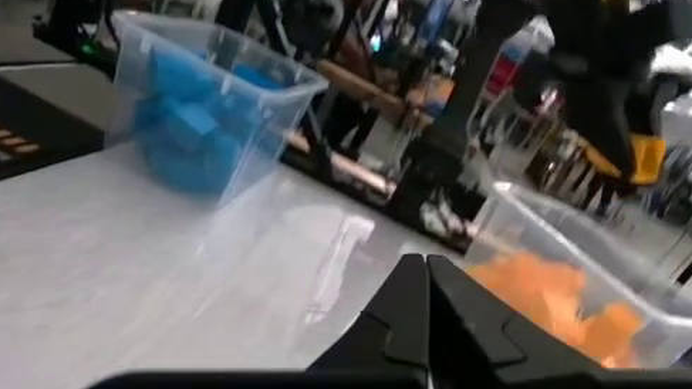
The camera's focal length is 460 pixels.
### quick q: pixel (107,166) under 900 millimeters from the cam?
yes

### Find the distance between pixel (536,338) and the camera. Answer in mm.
65

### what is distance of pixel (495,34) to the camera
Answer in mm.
661

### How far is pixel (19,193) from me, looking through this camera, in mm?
377

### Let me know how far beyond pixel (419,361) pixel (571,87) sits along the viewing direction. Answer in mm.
319

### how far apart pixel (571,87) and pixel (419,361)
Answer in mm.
383

